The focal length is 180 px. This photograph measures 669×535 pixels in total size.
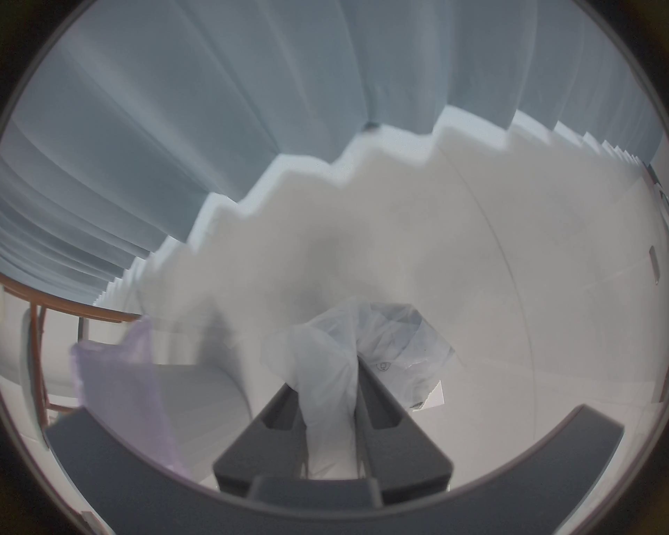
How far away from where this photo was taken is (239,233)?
0.331 meters

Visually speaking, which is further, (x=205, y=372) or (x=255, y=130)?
(x=255, y=130)

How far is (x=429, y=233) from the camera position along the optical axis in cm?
23.1

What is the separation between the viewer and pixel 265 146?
0.302m

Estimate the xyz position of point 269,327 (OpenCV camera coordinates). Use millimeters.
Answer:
(-100, 95, 267)

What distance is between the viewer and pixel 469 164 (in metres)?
0.240

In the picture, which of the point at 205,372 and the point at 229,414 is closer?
the point at 229,414

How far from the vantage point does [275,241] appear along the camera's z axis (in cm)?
29.9

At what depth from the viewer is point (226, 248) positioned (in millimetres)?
331

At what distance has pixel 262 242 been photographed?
0.307 meters

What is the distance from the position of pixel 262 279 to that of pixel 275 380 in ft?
0.535

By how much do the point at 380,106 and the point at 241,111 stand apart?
0.791 feet

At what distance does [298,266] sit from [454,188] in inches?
10.91

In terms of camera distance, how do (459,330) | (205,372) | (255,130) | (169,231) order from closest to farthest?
(459,330) < (205,372) < (255,130) < (169,231)

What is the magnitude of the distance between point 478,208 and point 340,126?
0.252m

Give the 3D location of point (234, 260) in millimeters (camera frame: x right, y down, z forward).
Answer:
(-188, -12, 316)

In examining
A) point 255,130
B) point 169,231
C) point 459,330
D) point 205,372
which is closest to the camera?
point 459,330

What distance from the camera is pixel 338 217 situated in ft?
0.905

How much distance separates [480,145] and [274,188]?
419 mm

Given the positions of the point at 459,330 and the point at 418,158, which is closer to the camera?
the point at 459,330

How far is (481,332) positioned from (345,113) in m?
0.372

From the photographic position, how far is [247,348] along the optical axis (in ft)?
0.881

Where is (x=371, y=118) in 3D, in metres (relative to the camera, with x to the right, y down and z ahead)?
(0.076, -0.293, 0.290)
